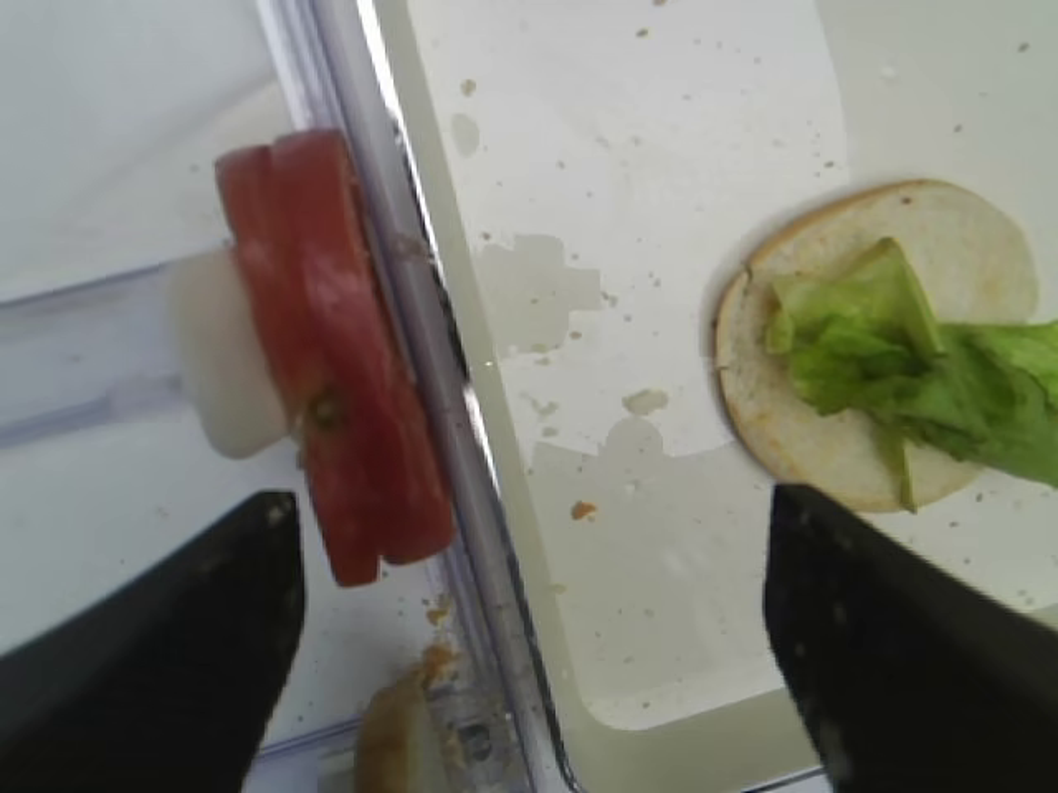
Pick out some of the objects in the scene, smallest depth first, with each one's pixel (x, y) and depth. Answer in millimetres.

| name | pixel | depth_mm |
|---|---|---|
| red tomato slice | [266, 263] | 142 |
| white onion slice | [232, 390] | 152 |
| red tomato slice | [400, 493] | 158 |
| green lettuce leaf | [870, 341] | 202 |
| white cutting board | [609, 167] | 204 |
| round bread slice | [972, 263] | 210 |

